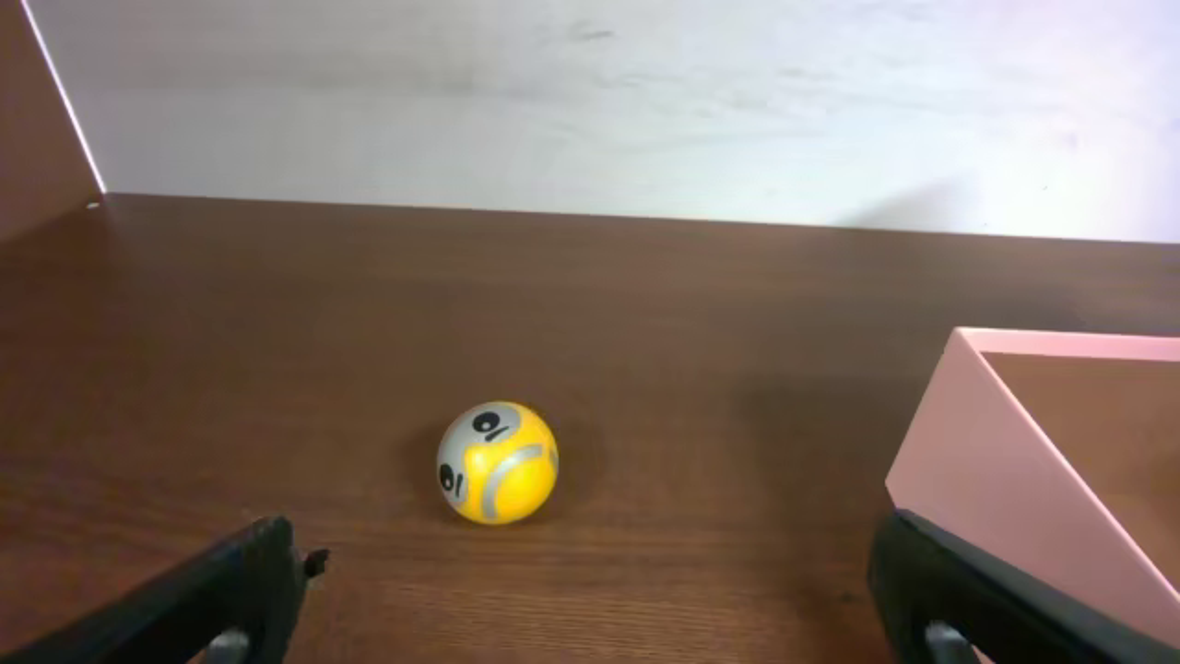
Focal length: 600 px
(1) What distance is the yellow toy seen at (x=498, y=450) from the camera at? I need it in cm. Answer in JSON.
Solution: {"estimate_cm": 27.4}
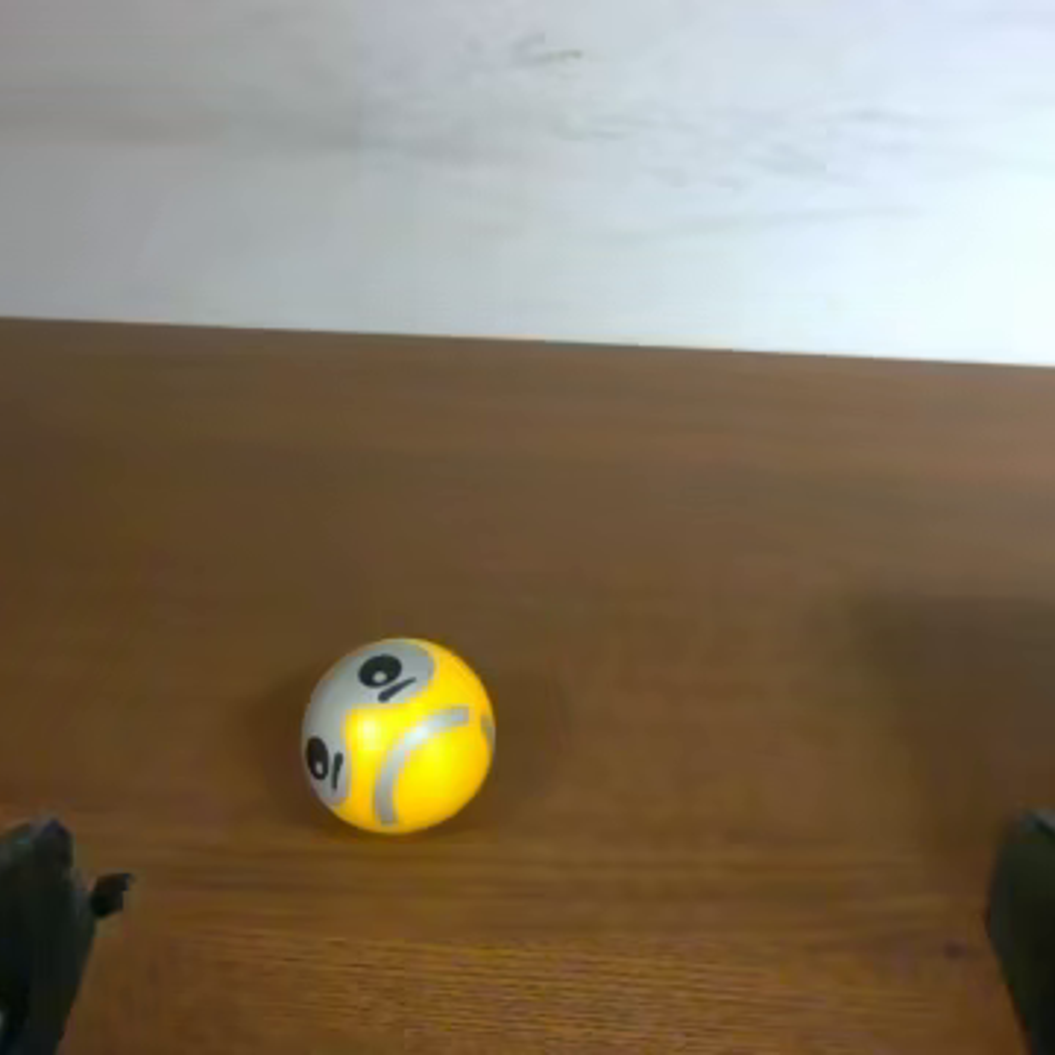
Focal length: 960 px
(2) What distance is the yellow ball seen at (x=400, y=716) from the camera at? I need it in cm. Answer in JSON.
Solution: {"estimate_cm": 26.8}
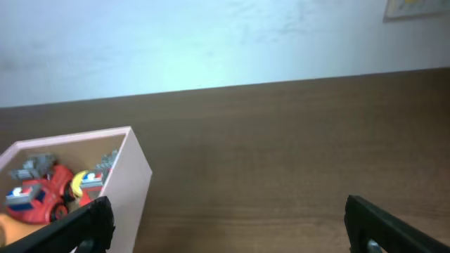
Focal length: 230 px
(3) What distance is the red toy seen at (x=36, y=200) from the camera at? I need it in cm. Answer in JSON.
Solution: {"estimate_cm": 30.0}
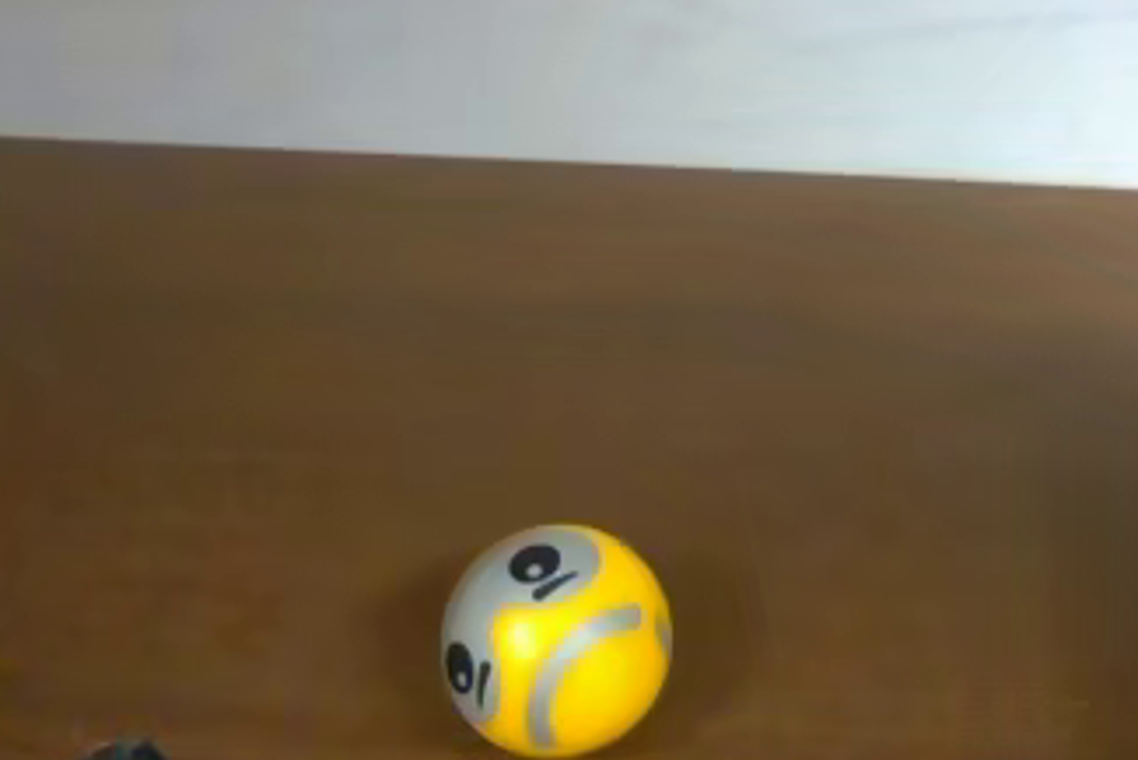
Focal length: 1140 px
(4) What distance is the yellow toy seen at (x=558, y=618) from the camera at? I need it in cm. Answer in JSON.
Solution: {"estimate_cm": 27.4}
